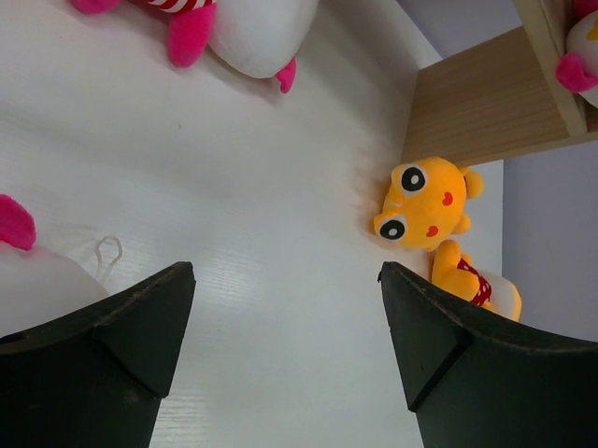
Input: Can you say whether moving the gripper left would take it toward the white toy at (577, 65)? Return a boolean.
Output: False
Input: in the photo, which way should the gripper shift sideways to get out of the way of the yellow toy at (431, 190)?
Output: Left.
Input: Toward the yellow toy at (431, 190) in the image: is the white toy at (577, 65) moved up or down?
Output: Down.
